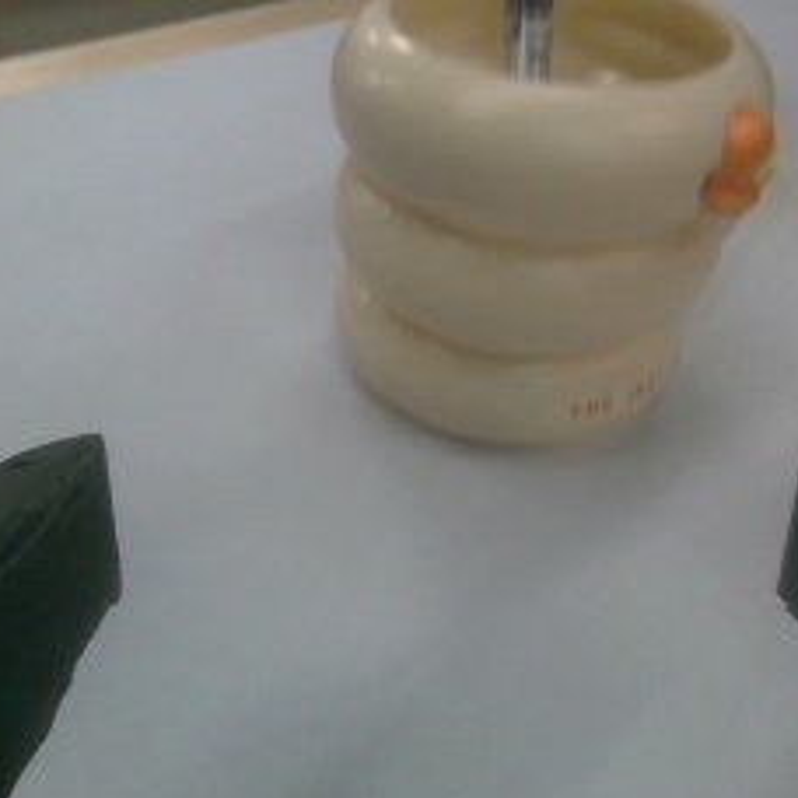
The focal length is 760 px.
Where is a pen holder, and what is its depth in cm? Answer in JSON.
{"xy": [544, 201], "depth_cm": 15.3}
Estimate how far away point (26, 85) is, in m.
0.411
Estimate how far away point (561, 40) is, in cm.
21.1
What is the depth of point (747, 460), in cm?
21.5
